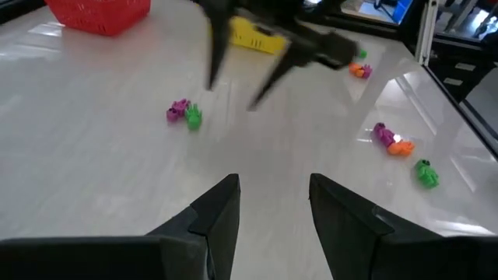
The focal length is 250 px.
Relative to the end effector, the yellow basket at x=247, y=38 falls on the left.
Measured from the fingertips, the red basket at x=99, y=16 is 40.5 cm away.
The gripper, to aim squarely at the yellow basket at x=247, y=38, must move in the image up.
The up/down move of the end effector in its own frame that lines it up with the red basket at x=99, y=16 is 10.4 cm up.
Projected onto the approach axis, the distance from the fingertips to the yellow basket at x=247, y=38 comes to 35.8 cm.
